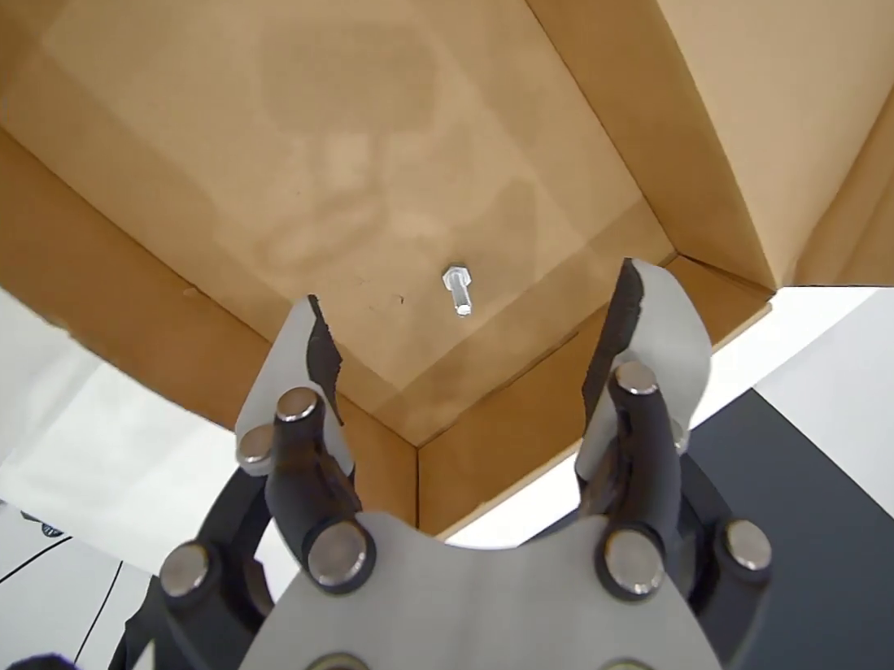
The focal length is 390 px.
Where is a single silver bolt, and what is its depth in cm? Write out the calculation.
Pixel: (459, 289)
Endpoints: (450, 265), (472, 313)
Size in the image = √((472 - 450)² + (313 - 265)²) = 53 px
Physical size ≈ 2.8 cm
Depth = focal length · physical size / size in the image = 390 · 2.8 / 53 = 20.6 cm
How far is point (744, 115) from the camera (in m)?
0.13
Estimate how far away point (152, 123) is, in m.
0.16
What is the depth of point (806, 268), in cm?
16.3
